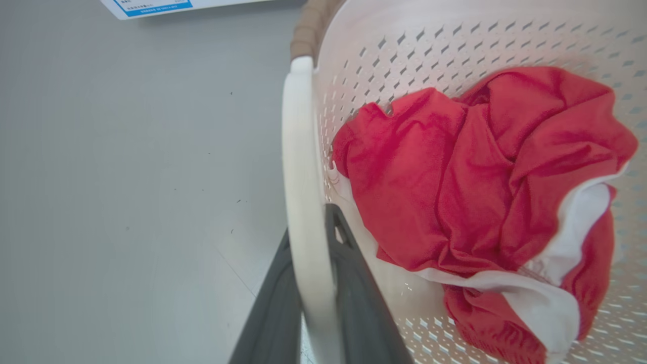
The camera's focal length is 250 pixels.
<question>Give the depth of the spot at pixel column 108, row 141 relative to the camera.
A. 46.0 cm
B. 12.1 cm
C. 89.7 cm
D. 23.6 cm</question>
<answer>D</answer>
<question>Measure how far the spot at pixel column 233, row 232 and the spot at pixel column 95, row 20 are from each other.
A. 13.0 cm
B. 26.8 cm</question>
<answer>B</answer>
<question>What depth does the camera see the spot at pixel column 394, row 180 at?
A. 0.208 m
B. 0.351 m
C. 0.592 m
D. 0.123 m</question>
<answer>A</answer>
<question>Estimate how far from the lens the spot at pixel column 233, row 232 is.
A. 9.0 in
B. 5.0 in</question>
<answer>A</answer>
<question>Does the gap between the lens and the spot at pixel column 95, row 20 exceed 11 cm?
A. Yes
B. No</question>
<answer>A</answer>
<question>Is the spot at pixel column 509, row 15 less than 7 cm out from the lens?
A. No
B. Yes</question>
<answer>A</answer>
